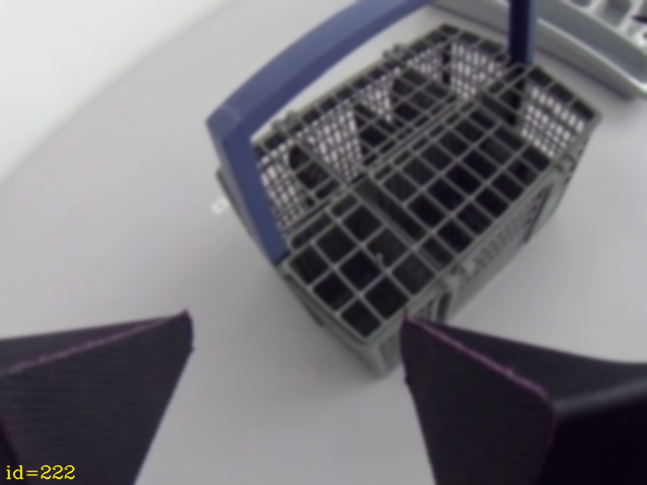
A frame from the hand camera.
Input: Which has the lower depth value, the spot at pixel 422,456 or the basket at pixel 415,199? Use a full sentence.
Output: From the camera's viewpoint, the closer of the spot at pixel 422,456 and the basket at pixel 415,199 is the basket at pixel 415,199.
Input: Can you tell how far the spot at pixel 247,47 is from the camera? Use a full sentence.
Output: The spot at pixel 247,47 lies at roughly 52.1 cm from the camera.
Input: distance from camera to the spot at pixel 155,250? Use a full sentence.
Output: The spot at pixel 155,250 appears at a camera distance of 37.8 cm.
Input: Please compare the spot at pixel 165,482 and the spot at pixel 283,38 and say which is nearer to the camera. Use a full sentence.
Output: Of the spot at pixel 165,482 and the spot at pixel 283,38, the one in front from the camera's view is the spot at pixel 165,482.
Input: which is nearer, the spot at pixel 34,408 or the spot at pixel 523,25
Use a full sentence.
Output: The nearer to the camera, of the spot at pixel 34,408 and the spot at pixel 523,25, is the spot at pixel 34,408.
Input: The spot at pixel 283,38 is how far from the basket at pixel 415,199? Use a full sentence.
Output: The distance from the basket at pixel 415,199 to the spot at pixel 283,38 is 41.9 cm.
